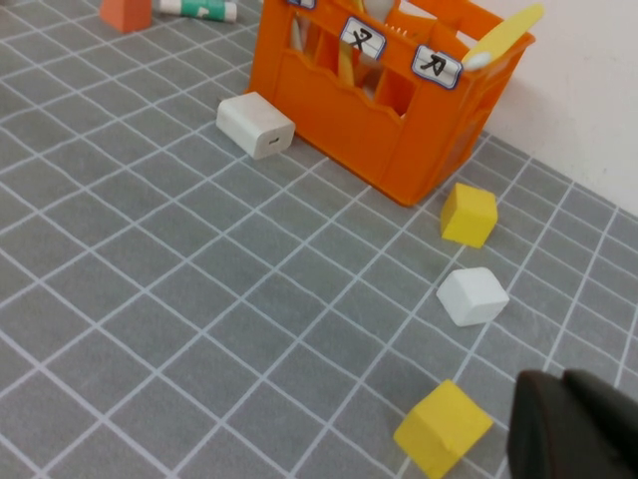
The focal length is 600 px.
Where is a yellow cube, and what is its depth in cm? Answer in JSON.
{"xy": [441, 430], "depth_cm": 33.0}
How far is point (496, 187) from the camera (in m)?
0.578
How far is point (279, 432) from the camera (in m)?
0.343
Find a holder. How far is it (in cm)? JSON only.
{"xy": [390, 111], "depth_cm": 49.1}
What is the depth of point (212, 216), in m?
0.452
